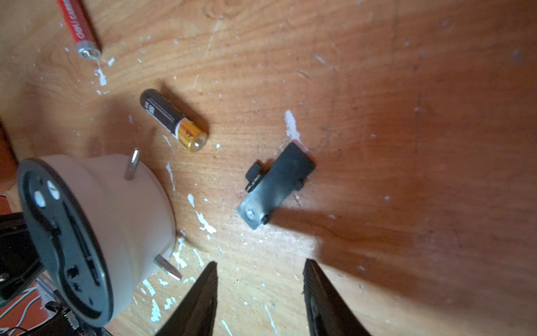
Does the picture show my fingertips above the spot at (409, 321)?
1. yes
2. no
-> 1. yes
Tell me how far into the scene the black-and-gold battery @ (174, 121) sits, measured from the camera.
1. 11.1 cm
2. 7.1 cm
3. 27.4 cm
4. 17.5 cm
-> 1. 11.1 cm
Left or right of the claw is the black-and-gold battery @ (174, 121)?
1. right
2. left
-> 2. left
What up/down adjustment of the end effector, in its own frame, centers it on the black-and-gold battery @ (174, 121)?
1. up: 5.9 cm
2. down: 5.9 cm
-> 1. up: 5.9 cm
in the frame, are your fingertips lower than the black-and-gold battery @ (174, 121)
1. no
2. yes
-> 2. yes
